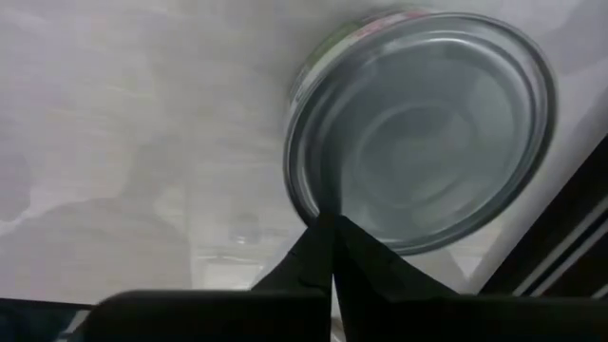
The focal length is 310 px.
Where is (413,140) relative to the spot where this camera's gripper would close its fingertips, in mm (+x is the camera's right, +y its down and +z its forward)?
(30, -31, 5)

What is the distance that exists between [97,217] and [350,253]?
12.9 centimetres

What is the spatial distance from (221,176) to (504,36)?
11.6cm

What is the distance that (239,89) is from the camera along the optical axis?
116 mm

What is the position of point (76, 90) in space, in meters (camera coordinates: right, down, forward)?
(-0.084, -0.030, 0.111)

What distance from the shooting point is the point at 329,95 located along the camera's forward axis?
95 mm

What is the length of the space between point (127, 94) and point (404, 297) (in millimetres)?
115

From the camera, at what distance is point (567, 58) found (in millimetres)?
119

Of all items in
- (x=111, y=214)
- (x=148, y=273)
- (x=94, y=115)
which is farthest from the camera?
(x=148, y=273)

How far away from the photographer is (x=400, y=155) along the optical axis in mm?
117

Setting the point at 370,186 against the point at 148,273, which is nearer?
the point at 370,186

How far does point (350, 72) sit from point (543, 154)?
0.091m

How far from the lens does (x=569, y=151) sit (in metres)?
0.144

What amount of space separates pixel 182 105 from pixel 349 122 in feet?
0.209

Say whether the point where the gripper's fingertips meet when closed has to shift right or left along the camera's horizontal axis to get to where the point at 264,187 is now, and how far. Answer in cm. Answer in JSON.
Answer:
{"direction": "left", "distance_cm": 2.9}

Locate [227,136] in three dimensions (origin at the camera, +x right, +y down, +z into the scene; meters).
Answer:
(-0.032, -0.015, 0.126)

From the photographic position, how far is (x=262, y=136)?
0.128m

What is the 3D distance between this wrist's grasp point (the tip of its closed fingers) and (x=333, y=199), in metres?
0.011

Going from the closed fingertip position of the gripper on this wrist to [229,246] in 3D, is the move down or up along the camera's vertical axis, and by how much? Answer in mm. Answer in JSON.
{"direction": "down", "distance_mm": 20}

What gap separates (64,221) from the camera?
146 millimetres

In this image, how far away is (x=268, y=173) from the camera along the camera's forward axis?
0.138 m

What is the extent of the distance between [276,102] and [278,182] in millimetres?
39

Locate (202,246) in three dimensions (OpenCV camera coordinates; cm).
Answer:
(-5.4, 3.9, 16.1)

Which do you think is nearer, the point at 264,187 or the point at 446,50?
the point at 446,50

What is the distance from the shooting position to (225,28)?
10.3 centimetres

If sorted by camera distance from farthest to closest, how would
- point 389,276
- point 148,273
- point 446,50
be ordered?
point 148,273, point 446,50, point 389,276
